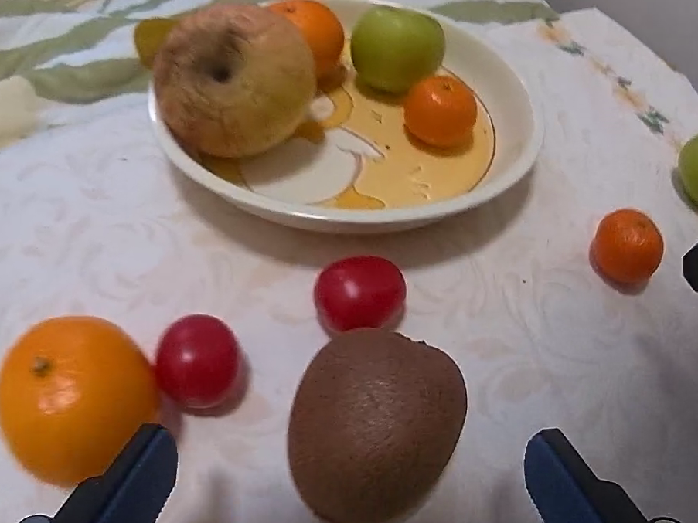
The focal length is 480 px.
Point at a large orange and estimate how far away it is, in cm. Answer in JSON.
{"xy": [75, 384], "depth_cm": 11.8}
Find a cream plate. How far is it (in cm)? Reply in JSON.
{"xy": [332, 178], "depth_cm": 21.6}
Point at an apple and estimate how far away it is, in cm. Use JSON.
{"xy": [396, 46], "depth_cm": 21.9}
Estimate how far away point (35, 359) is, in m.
0.117
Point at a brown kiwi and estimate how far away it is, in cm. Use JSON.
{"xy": [379, 409], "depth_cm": 13.0}
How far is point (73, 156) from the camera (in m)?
0.224
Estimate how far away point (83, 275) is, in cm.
18.6
